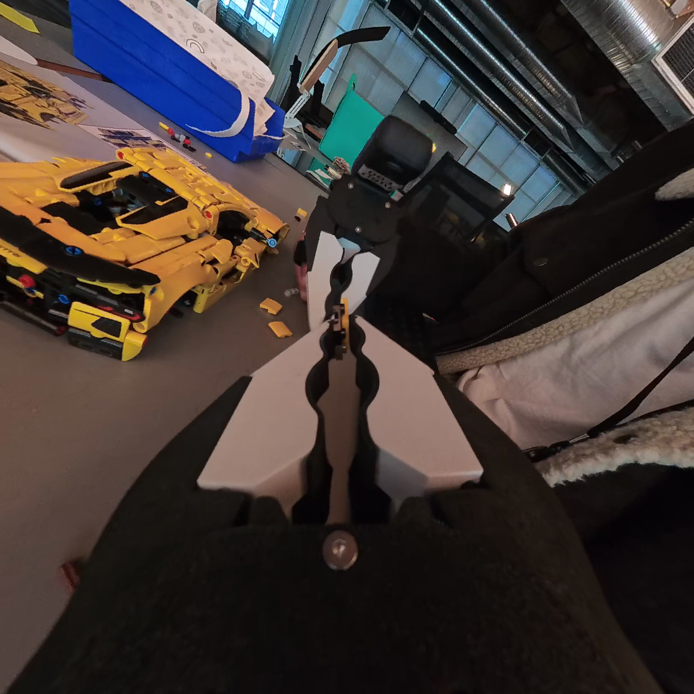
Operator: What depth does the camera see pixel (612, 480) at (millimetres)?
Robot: 202 millimetres
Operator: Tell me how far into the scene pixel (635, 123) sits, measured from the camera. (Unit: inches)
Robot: 155.5 inches
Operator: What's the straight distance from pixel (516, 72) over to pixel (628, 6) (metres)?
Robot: 2.639 metres
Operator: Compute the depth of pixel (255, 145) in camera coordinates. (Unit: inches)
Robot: 20.7 inches
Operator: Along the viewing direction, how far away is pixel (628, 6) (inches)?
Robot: 92.6 inches
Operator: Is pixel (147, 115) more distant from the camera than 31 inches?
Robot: nope
